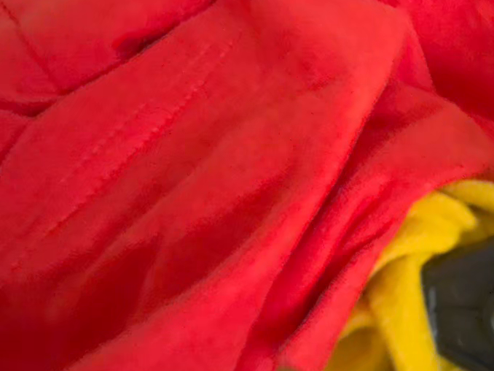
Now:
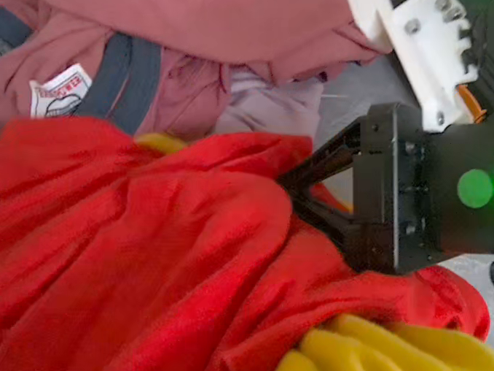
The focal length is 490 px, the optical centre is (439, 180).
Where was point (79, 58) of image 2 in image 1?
out of view
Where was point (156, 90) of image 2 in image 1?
hidden
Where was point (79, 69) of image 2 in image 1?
out of view
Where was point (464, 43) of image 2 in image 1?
moved
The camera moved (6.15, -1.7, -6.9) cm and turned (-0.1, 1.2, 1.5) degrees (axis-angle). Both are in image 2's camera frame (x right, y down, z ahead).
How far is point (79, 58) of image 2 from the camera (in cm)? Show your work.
Same point in image 1: out of view, so can't triangulate
Depth by eye ≈ 29.3 cm
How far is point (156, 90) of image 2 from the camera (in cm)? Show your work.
Same point in image 1: hidden, so can't triangulate
Depth by eye ≈ 31.2 cm
